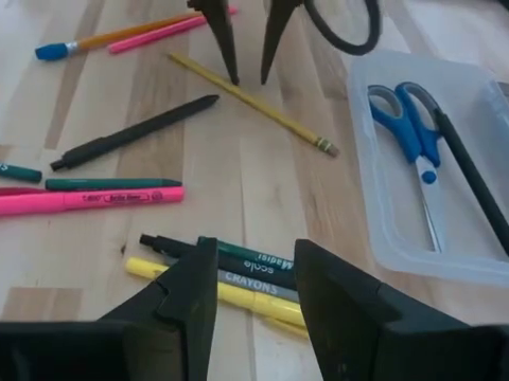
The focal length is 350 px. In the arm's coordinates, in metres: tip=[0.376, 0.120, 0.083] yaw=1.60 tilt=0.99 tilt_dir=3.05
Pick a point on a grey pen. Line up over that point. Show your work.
Grey pen: at (229, 278)
Where the gripper would land: (214, 330)
Offset right in the picture ≈ 0.008 m
Offset up in the picture ≈ 0.027 m
Picture right, in the arm's axes = (cos(yaw), sin(yaw)) = (cos(1.60), sin(1.60)) = (-0.029, 1.000)
Picture up, in the arm's axes = (-sin(yaw), cos(yaw)) = (-1.000, -0.029)
Move = offset right × picture right + offset up × picture up = 0.008 × (-0.029, 1.000) + 0.027 × (-1.000, -0.029) = (-0.027, 0.007) m
New position = tip + move = (0.376, 0.120) + (-0.027, 0.007) = (0.349, 0.127) m
Distance to move = √((-0.027)² + 0.007²) = 0.028 m
Lined up before moving (within 0.02 m)? 0.028 ≥ 0.02, so no
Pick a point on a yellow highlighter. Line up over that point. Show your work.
Yellow highlighter: at (269, 306)
Where the gripper would land: (214, 330)
Offset right in the picture ≈ 0.030 m
Offset up in the picture ≈ 0.012 m
Picture right, in the arm's axes = (cos(yaw), sin(yaw)) = (cos(1.60), sin(1.60)) = (-0.029, 1.000)
Picture up, in the arm's axes = (-sin(yaw), cos(yaw)) = (-1.000, -0.029)
Move = offset right × picture right + offset up × picture up = 0.030 × (-0.029, 1.000) + 0.012 × (-1.000, -0.029) = (-0.013, 0.030) m
New position = tip + move = (0.376, 0.120) + (-0.013, 0.030) = (0.363, 0.150) m
Distance to move = √((-0.013)² + 0.030²) = 0.033 m
Lined up before moving (within 0.02 m)? 0.033 ≥ 0.02, so no
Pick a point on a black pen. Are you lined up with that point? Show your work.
Black pen: at (98, 147)
Where the gripper would land: (214, 330)
Offset right in the picture ≈ -0.086 m
Offset up in the picture ≈ 0.118 m
Picture right, in the arm's axes = (cos(yaw), sin(yaw)) = (cos(1.60), sin(1.60)) = (-0.029, 1.000)
Picture up, in the arm's axes = (-sin(yaw), cos(yaw)) = (-1.000, -0.029)
Move = offset right × picture right + offset up × picture up = -0.086 × (-0.029, 1.000) + 0.118 × (-1.000, -0.029) = (-0.116, -0.089) m
New position = tip + move = (0.376, 0.120) + (-0.116, -0.089) = (0.260, 0.031) m
Distance to move = √((-0.116)² + (-0.089)²) = 0.146 m
Lined up (within 0.02 m)? 0.146 ≥ 0.02, so no
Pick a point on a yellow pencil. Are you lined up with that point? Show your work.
Yellow pencil: at (285, 122)
Where the gripper would land: (214, 330)
Offset right in the picture ≈ 0.058 m
Offset up in the picture ≈ 0.170 m
Picture right, in the arm's axes = (cos(yaw), sin(yaw)) = (cos(1.60), sin(1.60)) = (-0.029, 1.000)
Picture up, in the arm's axes = (-sin(yaw), cos(yaw)) = (-1.000, -0.029)
Move = offset right × picture right + offset up × picture up = 0.058 × (-0.029, 1.000) + 0.170 × (-1.000, -0.029) = (-0.172, 0.053) m
New position = tip + move = (0.376, 0.120) + (-0.172, 0.053) = (0.204, 0.173) m
Distance to move = √((-0.172)² + 0.053²) = 0.180 m
Lined up (within 0.02 m)? 0.180 ≥ 0.02, so no
